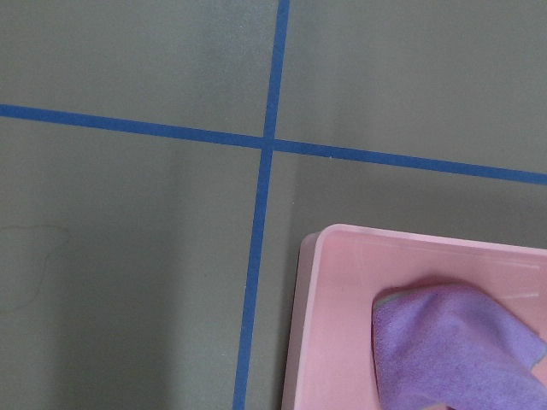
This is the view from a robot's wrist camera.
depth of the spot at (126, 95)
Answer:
about 13 inches
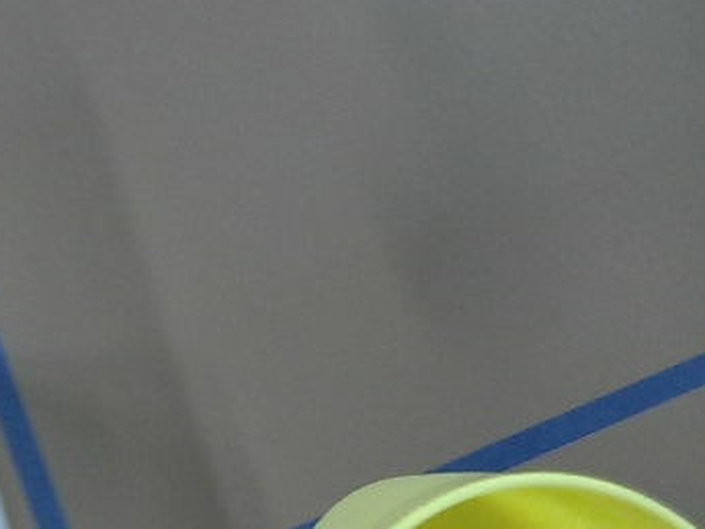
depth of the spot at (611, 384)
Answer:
about 14 inches
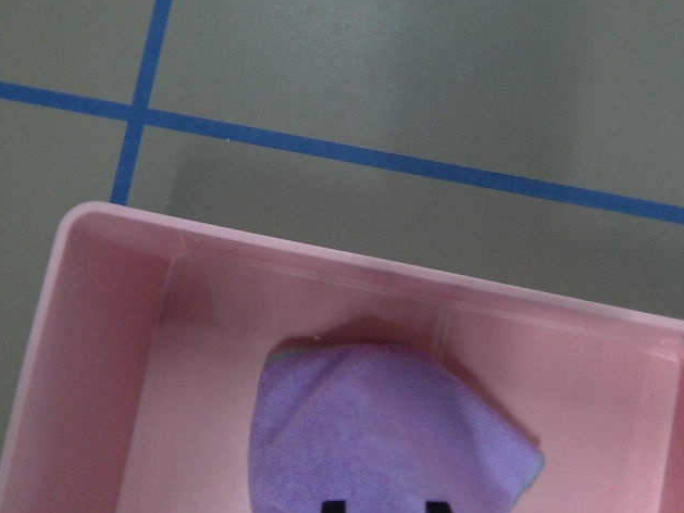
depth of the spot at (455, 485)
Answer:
about 10 inches
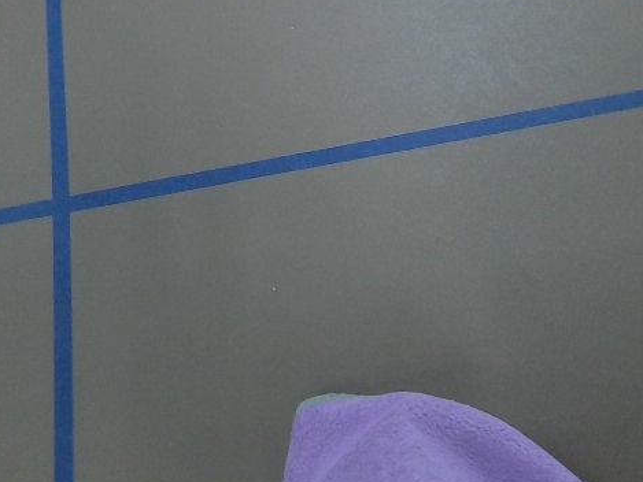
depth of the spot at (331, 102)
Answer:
about 15 inches
